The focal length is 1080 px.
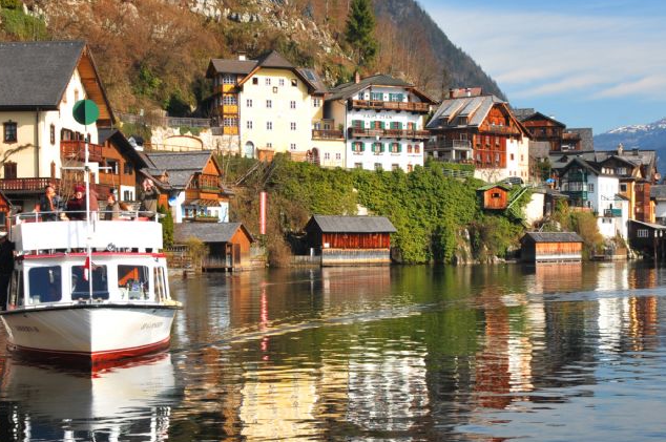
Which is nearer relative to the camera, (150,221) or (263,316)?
(150,221)

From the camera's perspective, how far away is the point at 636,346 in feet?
153

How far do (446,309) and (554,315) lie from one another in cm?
739

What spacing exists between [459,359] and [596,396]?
9662 millimetres

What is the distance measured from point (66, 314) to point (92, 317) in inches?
39.1

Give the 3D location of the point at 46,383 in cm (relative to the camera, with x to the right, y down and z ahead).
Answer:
(-951, 542, 3618)

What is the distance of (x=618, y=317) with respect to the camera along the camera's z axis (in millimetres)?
60997

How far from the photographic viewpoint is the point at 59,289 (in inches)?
1578

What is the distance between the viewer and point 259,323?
183 feet

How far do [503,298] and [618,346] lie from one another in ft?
96.9

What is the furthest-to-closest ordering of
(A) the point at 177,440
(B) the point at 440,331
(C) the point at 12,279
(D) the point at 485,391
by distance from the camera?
1. (B) the point at 440,331
2. (C) the point at 12,279
3. (D) the point at 485,391
4. (A) the point at 177,440

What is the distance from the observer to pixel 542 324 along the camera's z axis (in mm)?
56398

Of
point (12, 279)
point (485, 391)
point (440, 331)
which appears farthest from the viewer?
point (440, 331)

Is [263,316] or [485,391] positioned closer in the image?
[485,391]

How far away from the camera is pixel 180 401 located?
32282 millimetres

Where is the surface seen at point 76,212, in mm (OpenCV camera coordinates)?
(-9637, -310, 40933)

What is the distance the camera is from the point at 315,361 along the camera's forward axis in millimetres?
41445

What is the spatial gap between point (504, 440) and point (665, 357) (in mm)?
18823

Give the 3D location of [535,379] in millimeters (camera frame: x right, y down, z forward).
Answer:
(6914, 5425, 36829)

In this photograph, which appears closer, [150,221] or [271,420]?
[271,420]

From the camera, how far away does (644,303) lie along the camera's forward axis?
71.0 meters

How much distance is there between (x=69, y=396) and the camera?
3358 cm

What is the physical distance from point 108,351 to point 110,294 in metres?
2.28
